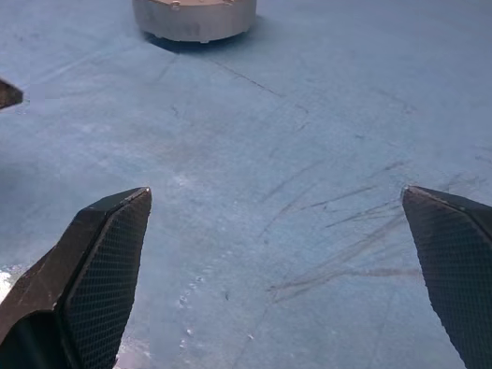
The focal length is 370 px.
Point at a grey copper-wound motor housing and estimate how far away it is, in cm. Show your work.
Pixel: (195, 0)
Edges: (133, 1), (255, 1)
Size in the image = 255 − 133 = 122 px
True size ≈ 9.1 cm
Depth = focal length × true size / size in the image = 370 × 9.1 / 122 = 27.6 cm
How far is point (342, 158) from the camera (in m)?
0.191
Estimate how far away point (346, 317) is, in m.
0.131
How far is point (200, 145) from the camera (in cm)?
19.6
